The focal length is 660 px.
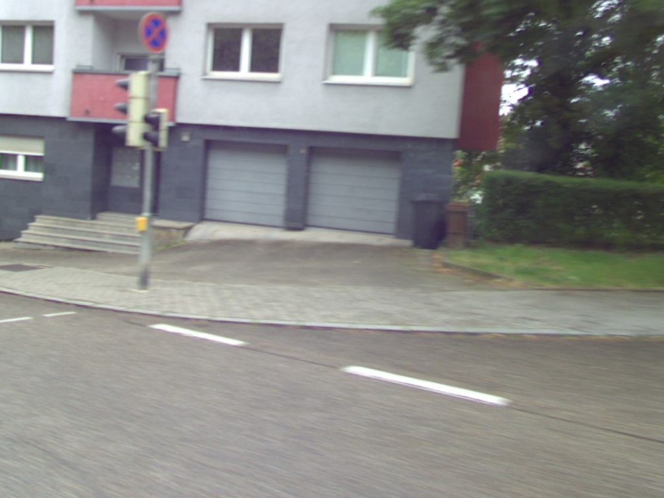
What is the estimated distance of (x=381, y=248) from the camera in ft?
47.0

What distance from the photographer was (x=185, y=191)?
1595cm

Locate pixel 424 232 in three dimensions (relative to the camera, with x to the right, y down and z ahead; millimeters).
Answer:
(1845, -349, 14088)

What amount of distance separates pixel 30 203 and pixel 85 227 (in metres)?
1.87

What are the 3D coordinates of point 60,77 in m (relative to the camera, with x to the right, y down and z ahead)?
(-6.89, -4.24, 15.88)

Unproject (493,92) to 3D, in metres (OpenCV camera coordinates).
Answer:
(3.72, -3.57, 16.06)

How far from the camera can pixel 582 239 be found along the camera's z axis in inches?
574

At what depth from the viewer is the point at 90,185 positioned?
16.3 metres

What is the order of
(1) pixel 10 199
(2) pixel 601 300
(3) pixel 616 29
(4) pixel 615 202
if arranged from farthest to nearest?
(1) pixel 10 199 > (4) pixel 615 202 > (2) pixel 601 300 > (3) pixel 616 29

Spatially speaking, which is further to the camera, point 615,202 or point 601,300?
point 615,202

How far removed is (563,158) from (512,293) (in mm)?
13630

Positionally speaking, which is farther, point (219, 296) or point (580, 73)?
point (580, 73)

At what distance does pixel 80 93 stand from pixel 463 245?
9737 mm

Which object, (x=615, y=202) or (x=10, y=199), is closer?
(x=615, y=202)

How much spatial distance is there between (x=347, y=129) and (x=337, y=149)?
29.4 inches

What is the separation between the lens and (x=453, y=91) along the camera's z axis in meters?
14.6

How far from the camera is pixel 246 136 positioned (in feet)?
51.1

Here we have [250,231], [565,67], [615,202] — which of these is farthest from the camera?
[565,67]

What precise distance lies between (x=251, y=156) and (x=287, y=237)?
2.36 m

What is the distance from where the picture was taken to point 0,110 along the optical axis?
16.2m

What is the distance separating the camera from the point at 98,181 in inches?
657

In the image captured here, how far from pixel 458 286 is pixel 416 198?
3.95 m

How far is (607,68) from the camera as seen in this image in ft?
74.7
